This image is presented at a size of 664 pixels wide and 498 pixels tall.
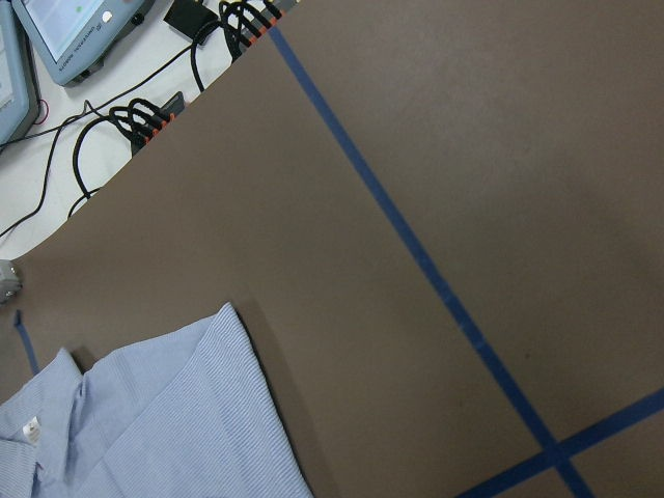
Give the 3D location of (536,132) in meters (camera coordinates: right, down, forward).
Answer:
(0.137, -0.078, 0.324)

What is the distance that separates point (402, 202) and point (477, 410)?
0.15 m

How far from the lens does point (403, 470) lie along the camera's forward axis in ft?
1.08

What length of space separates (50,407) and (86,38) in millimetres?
477

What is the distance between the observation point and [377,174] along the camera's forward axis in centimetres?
36.7

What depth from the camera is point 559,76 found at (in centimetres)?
32.3

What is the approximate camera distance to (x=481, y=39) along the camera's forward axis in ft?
1.14

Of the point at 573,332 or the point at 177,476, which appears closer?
the point at 573,332

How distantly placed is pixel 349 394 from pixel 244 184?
0.20 meters

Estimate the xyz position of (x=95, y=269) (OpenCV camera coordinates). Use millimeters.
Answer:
(-236, 22, 477)

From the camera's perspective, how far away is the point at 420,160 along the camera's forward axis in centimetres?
35.5

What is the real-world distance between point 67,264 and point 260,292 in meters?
0.24

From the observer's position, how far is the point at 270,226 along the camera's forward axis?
1.314ft

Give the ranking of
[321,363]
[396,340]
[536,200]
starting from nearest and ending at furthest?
1. [536,200]
2. [396,340]
3. [321,363]

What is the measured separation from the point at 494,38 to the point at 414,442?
0.29 metres

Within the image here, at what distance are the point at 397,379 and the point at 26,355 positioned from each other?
404 mm

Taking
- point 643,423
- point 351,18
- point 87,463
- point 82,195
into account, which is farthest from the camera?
point 82,195

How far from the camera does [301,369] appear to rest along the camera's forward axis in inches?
14.64

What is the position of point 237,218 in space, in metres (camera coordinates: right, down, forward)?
(-0.083, -0.025, 0.415)

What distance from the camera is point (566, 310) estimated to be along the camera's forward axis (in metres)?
0.30

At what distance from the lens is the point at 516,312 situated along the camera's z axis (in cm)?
31.4

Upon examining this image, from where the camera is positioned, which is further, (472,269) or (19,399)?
(19,399)

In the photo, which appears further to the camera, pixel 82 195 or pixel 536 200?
pixel 82 195
